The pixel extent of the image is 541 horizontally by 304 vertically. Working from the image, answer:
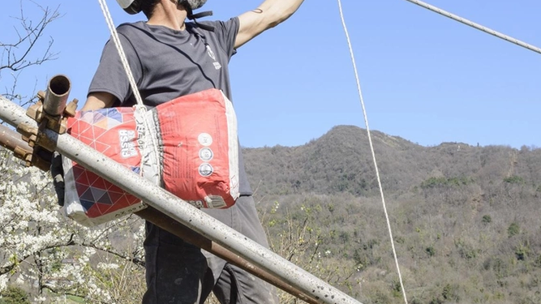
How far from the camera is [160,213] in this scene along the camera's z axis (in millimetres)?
3145

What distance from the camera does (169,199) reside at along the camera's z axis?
2790mm

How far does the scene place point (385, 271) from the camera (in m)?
74.5

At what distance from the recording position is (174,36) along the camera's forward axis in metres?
3.75

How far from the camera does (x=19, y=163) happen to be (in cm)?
1308

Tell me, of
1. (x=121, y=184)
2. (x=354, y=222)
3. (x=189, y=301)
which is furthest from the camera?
(x=354, y=222)

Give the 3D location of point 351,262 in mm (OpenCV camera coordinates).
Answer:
(1525, 2085, 17271)

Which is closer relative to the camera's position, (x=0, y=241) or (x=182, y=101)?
(x=182, y=101)

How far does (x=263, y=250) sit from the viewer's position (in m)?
2.89

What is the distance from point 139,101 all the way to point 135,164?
287 mm

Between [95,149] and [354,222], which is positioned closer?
[95,149]

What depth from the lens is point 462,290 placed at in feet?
255

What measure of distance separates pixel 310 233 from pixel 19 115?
12917mm

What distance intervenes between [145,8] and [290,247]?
33.2 ft

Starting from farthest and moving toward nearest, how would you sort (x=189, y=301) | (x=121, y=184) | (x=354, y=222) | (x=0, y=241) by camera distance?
(x=354, y=222)
(x=0, y=241)
(x=189, y=301)
(x=121, y=184)

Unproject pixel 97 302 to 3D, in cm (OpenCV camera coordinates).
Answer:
(-247, 215, 1287)

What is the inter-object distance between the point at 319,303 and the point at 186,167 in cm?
65

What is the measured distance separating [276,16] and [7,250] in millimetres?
9821

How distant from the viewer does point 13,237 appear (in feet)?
41.4

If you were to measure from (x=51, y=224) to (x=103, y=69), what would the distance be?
10448 millimetres

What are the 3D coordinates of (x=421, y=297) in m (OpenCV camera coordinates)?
(12.48, 12.04, 76.14)

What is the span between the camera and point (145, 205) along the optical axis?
9.96 feet

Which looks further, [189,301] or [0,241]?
[0,241]
